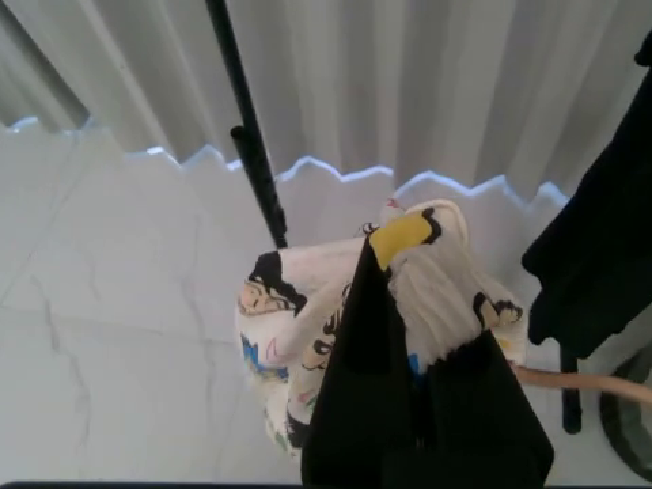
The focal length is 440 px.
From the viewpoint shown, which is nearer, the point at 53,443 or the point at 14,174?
the point at 53,443

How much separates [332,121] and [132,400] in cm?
95.7

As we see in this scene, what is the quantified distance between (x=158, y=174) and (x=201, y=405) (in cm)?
78.7

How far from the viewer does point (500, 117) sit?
117.9 cm

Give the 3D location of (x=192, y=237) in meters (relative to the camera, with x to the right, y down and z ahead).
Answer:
(-0.418, -0.023, 1.432)

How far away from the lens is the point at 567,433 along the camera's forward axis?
1.073m

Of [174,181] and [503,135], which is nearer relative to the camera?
[503,135]

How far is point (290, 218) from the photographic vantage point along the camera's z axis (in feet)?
4.778

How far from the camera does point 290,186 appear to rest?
1.509 m

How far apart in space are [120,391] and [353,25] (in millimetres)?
1124

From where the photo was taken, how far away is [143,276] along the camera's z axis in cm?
138.4

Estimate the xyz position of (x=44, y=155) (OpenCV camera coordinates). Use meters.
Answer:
(-0.980, -0.311, 1.619)

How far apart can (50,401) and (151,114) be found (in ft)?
2.808

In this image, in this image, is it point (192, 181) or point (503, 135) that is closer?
point (503, 135)

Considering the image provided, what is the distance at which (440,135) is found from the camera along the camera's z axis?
1.321m

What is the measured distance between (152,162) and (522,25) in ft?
3.999

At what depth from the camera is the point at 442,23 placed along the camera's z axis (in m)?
0.995

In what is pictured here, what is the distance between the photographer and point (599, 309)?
0.750 m

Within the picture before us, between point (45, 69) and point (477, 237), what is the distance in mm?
1462

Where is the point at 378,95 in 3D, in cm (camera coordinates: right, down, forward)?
(15.1, -42.4, 125.5)

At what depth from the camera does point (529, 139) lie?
4.041 feet
